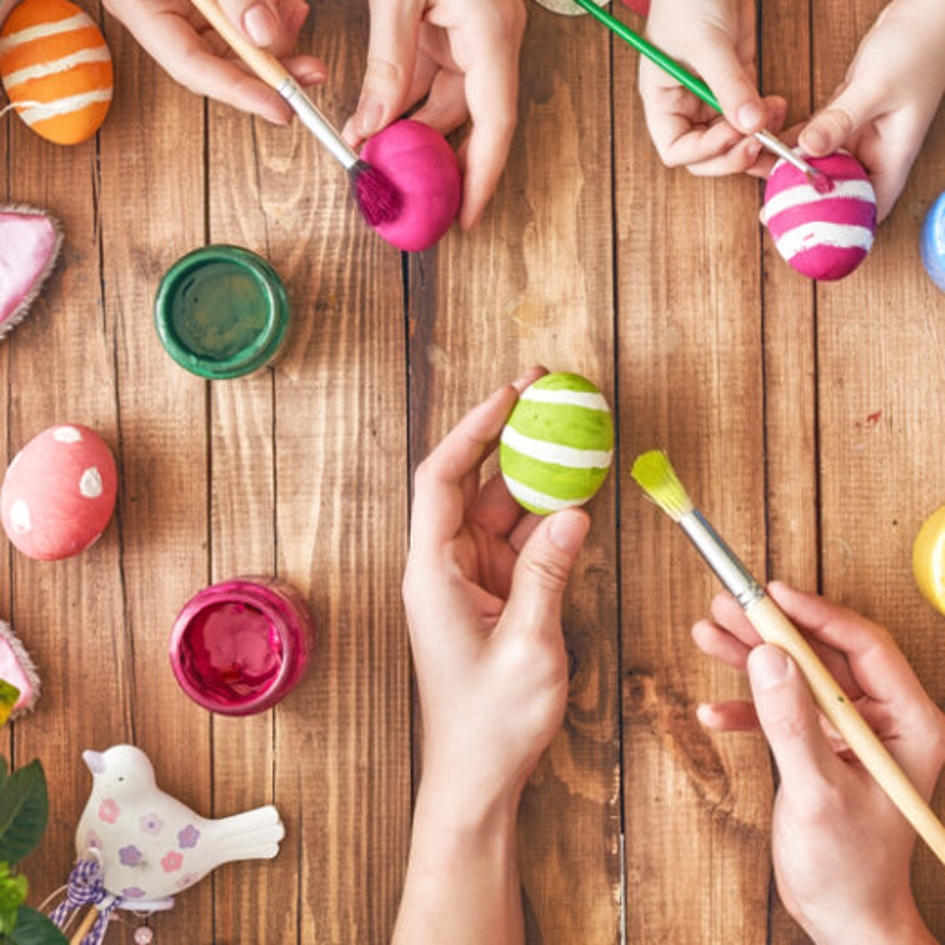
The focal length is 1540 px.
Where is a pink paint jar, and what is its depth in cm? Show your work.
Position in the image: (242, 646)
Edge pixels: (179, 682), (306, 606)
Span in pixels = √((306 - 179)² + (682 - 606)²) = 148 px
True span ≈ 5.7 cm
Distance = focal length · true span / span in pixels = 1540 · 5.7 / 148 = 59.3 cm
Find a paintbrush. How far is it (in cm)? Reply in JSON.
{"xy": [813, 675], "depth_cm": 55.7}
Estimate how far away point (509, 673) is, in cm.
57.5
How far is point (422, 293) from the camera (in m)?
0.617
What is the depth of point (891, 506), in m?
0.615
